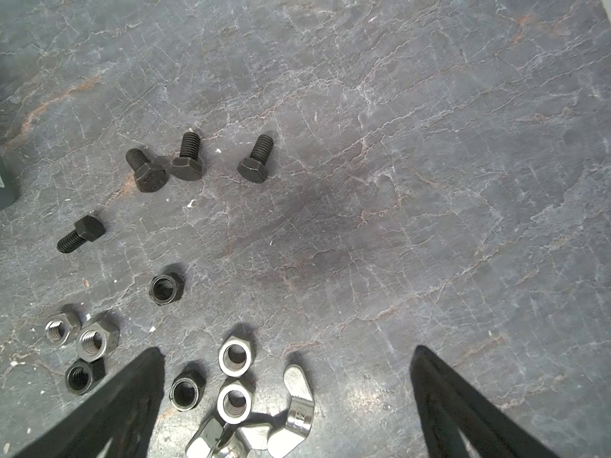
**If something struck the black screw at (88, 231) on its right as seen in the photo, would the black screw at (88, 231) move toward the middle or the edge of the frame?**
the edge

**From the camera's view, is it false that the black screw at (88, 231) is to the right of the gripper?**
yes

